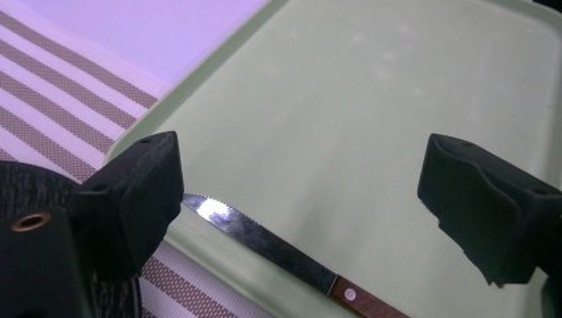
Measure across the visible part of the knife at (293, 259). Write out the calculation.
True size ≈ 1.4 cm
Endpoints: (287, 270), (300, 250)
Size in the image = sqrt((300 - 287)^2 + (270 - 250)^2) = 24 px
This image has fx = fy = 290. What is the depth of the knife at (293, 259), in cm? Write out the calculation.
Distance from the camera = focal length * true size / size in the image = 290 * 1.4 / 24 = 16.9 cm
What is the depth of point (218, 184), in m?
0.189
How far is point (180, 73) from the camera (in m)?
0.239
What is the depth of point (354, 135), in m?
0.216
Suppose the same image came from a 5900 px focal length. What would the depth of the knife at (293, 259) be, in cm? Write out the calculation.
Distance from the camera = focal length * true size / size in the image = 5900 * 1.4 / 24 = 344.2 cm
